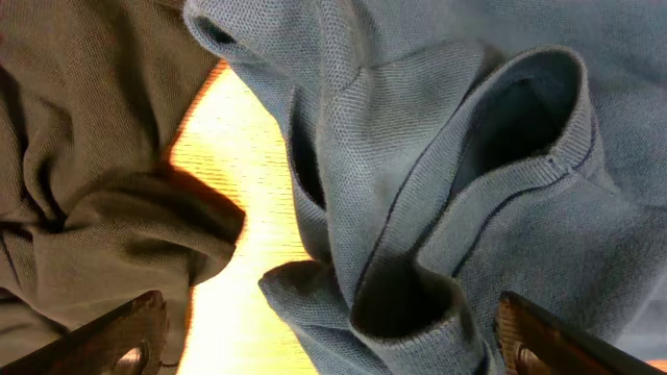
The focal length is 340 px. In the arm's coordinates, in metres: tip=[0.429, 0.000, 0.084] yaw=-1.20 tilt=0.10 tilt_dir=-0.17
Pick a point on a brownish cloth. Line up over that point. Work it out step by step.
Brownish cloth: at (109, 235)
Going straight down, the gripper lands at: (324, 188)
Error right in the image ≈ -0.090 m
Error up in the image ≈ -0.006 m
Image right, in the arm's axes = (cos(yaw), sin(yaw)) = (cos(-1.20), sin(-1.20)) = (0.362, -0.932)
Image up, in the arm's axes = (-sin(yaw), cos(yaw)) = (0.932, 0.362)
Move = error right × image right + error up × image up = -0.090 × (0.362, -0.932) + (-0.006) × (0.932, 0.362) = (-0.038, 0.082) m
Goal = tip + move = (0.429, 0.000) + (-0.038, 0.082) = (0.391, 0.082) m
Distance to move = √((-0.038)² + 0.082²) = 0.090 m
Lined up before moving (within 0.02 m)? 0.090 ≥ 0.02, so no
